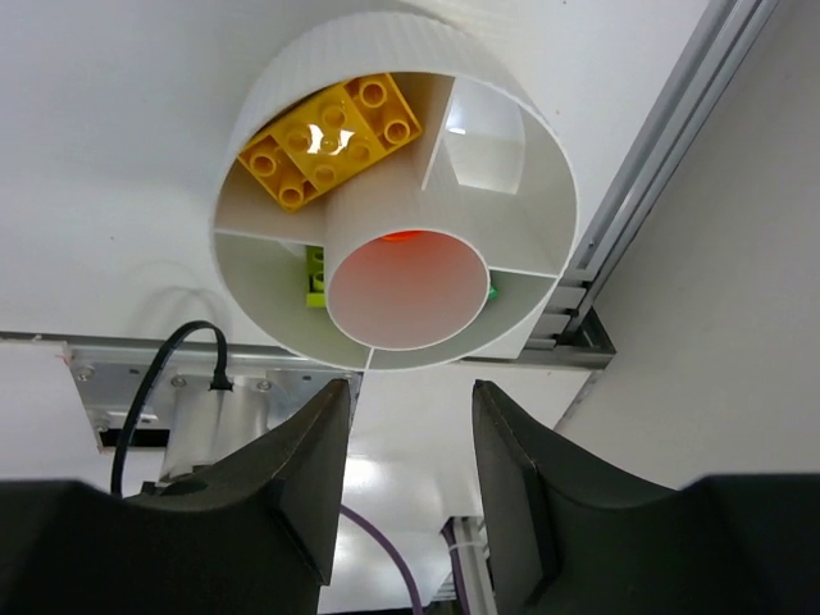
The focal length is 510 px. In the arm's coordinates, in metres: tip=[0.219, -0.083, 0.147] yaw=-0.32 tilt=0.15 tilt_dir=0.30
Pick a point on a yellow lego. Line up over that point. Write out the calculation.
Yellow lego: pixel (354, 122)
Where the gripper would land: (372, 138)
Offset right in the image ≈ -0.009 m
Offset up in the image ≈ 0.043 m
Image right, in the arm's axes = (cos(yaw), sin(yaw)) = (cos(-0.32), sin(-0.32)) = (0.949, -0.315)
Image up, in the arm's axes = (-sin(yaw), cos(yaw)) = (0.315, 0.949)
Move = offset right × image right + offset up × image up = -0.009 × (0.949, -0.315) + 0.043 × (0.315, 0.949) = (0.005, 0.044) m
Goal = tip + move = (0.219, -0.083) + (0.005, 0.044) = (0.224, -0.039) m
Length of the move = √(0.005² + 0.044²) = 0.044 m
Already lined up (within 0.02 m)? 0.044 ≥ 0.02, so no
